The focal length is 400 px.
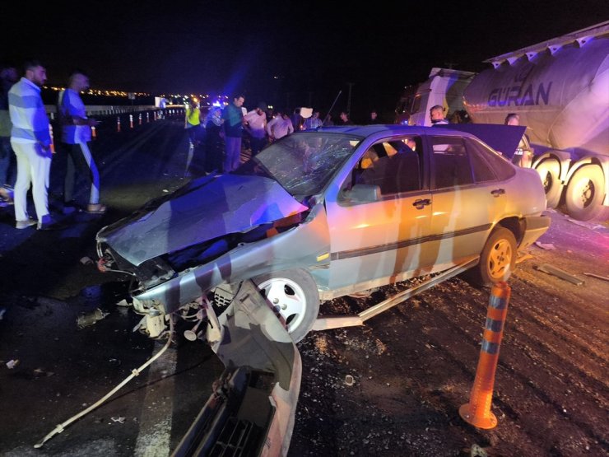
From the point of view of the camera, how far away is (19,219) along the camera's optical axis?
5430 millimetres

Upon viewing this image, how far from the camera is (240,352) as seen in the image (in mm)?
2758

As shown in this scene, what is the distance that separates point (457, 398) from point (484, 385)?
363mm

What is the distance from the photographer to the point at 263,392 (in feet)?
7.91

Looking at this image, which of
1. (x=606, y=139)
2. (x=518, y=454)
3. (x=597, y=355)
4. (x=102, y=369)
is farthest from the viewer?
(x=606, y=139)

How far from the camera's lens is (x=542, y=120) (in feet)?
29.5

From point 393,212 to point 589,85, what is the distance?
6531 mm

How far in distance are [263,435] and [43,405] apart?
1.52 m

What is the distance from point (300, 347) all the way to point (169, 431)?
1.24 meters

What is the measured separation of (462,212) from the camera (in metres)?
4.04

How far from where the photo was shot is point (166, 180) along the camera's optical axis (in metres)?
9.49

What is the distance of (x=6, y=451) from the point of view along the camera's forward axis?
217 centimetres

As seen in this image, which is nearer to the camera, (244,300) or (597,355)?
(244,300)

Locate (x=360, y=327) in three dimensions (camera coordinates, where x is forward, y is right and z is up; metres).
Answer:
(3.72, 0.52, -0.92)

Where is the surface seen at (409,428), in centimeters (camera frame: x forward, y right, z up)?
(254, 67, -127)

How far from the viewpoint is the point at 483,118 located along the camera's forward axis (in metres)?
11.8

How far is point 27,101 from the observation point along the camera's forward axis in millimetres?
5070

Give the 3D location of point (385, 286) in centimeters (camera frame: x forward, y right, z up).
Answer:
(452, 92, -65)

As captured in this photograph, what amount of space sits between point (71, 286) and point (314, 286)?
2.54 meters

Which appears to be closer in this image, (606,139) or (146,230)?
(146,230)

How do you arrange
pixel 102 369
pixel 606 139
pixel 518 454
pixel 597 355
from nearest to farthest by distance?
pixel 518 454 < pixel 102 369 < pixel 597 355 < pixel 606 139

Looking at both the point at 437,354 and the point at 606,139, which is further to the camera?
the point at 606,139

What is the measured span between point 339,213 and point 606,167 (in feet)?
23.4
